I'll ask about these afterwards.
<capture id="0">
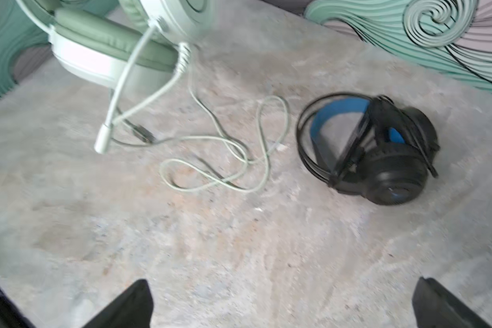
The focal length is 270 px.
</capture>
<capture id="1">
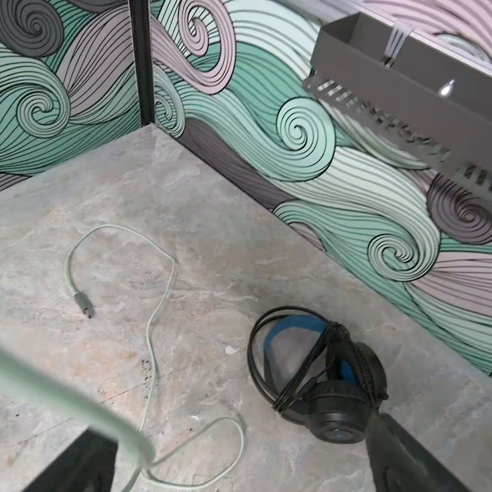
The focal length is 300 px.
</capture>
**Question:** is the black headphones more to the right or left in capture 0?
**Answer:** Right

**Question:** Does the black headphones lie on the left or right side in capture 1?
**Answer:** Right

